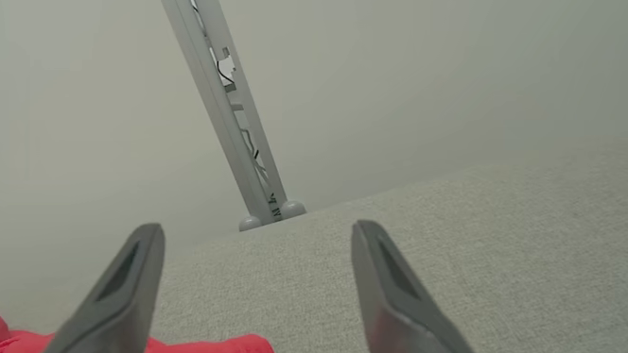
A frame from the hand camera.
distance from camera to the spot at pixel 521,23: 62.8 centimeters
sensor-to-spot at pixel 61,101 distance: 61.0 centimeters
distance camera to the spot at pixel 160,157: 66.3 centimeters
